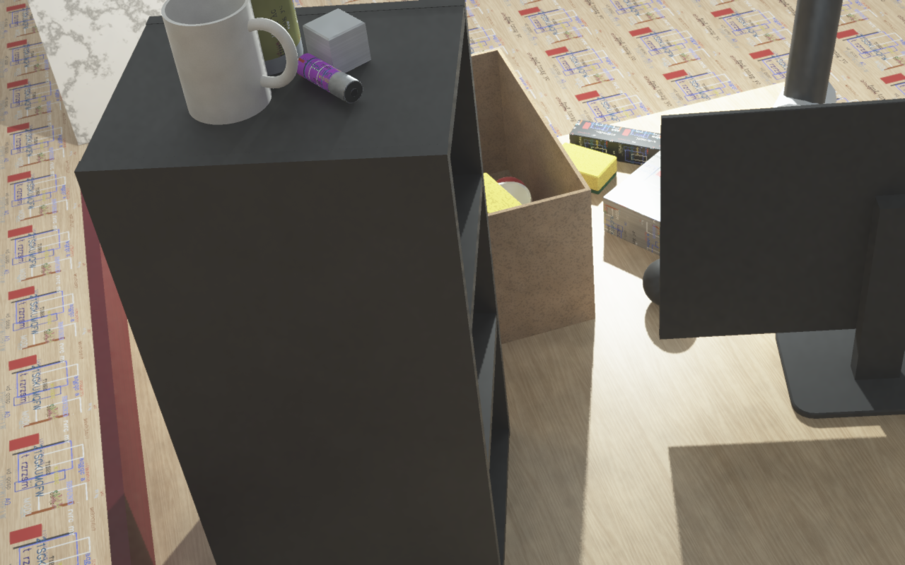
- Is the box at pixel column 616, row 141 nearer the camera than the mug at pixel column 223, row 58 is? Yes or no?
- no
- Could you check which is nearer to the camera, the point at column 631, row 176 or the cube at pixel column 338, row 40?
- the cube at pixel column 338, row 40
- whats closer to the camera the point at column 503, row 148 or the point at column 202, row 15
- the point at column 202, row 15
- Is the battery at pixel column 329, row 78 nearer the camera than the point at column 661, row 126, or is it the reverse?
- the battery at pixel column 329, row 78
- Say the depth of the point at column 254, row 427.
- 4.1 feet
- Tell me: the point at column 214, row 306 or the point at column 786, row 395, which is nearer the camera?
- the point at column 214, row 306
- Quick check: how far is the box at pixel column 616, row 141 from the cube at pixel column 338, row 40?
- 3.1 feet
